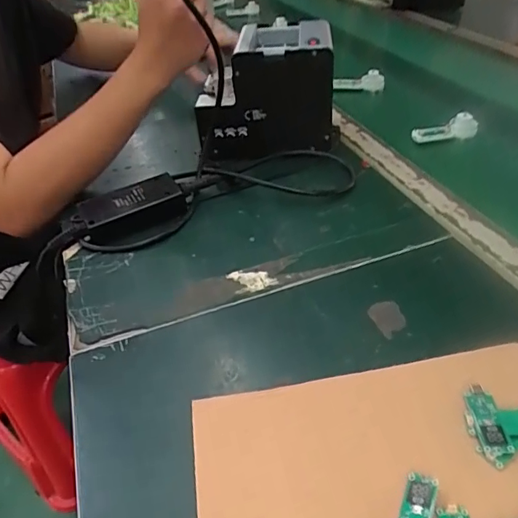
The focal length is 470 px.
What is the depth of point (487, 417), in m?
0.327
